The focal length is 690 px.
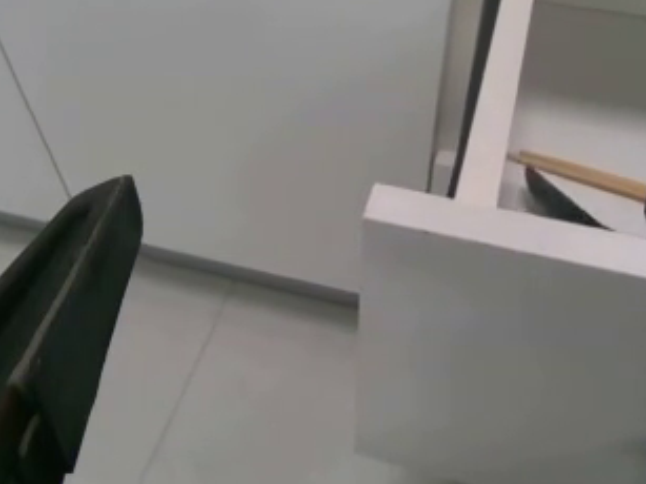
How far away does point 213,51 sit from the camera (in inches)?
19.62

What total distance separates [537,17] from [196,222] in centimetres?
35.9

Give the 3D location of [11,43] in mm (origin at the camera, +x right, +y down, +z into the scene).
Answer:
(-249, -159, 545)

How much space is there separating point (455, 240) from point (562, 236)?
3.5 cm

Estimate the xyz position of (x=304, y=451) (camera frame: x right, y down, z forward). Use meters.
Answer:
(-0.019, 0.197, 0.645)

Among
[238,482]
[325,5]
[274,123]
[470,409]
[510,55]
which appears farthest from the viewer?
[238,482]

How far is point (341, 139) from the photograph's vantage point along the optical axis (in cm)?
52.9

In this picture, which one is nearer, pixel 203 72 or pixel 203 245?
pixel 203 72

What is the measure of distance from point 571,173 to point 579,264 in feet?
0.871

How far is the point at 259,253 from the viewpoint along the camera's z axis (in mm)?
661

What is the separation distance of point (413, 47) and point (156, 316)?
0.430m

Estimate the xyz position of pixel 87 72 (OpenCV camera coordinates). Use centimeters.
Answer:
(-19.0, -13.6, 54.8)

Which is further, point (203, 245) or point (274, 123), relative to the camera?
point (203, 245)

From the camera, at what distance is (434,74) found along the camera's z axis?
1.520 ft

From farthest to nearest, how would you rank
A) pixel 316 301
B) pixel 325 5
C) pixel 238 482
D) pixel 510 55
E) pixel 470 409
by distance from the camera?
pixel 316 301 > pixel 238 482 > pixel 325 5 > pixel 510 55 > pixel 470 409

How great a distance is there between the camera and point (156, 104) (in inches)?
21.76

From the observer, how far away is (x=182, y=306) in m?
0.744

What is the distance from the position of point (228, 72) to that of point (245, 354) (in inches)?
12.28

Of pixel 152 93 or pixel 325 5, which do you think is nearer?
pixel 325 5

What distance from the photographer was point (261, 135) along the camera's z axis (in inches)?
21.57

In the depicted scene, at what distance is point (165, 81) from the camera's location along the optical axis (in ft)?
1.750

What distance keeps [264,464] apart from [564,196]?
0.375 m

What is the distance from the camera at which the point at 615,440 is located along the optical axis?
0.288m
